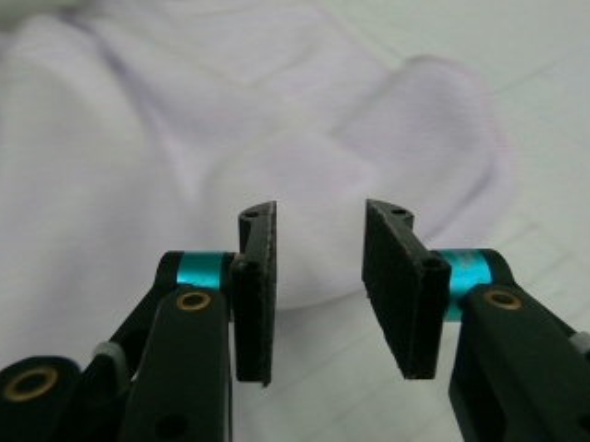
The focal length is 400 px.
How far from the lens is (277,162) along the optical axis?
0.211m

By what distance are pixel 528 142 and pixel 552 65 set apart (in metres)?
0.070

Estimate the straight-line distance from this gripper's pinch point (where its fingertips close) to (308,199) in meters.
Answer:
0.087

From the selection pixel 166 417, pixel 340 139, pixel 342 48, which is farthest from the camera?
pixel 342 48

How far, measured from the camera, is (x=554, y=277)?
7.05 inches

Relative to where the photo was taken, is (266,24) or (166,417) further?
(266,24)

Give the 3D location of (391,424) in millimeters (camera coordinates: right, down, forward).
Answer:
(36, 76, 150)

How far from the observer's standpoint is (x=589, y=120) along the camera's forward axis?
0.225 m

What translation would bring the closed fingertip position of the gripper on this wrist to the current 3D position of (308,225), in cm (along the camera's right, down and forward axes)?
(0.2, -0.4, 7.7)

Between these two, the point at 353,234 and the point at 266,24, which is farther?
the point at 266,24

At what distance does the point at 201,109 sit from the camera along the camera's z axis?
234 mm

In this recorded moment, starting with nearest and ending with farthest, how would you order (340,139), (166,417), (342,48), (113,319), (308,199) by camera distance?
(166,417) < (113,319) < (308,199) < (340,139) < (342,48)

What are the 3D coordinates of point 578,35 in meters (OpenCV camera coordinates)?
(0.182, -0.119, 0.263)

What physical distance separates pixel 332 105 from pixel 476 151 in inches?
3.35

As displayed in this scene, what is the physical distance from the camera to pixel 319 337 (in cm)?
16.9

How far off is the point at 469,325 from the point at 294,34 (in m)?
0.266

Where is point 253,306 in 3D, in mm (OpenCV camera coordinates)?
(-8, 17, 77)

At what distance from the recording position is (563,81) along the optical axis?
242 mm

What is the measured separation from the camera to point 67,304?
0.575 feet

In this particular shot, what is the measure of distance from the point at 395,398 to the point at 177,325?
0.389 ft

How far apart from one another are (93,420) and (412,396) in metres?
0.130

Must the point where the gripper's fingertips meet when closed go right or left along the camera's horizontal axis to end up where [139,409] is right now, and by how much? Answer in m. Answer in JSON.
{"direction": "left", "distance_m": 0.024}

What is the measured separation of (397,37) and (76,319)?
25.8 centimetres

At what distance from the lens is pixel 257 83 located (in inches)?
10.14

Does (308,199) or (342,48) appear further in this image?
(342,48)

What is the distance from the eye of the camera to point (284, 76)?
0.261 m

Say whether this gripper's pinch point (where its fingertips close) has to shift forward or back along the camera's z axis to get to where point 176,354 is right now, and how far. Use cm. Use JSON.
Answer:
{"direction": "back", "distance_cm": 5.4}
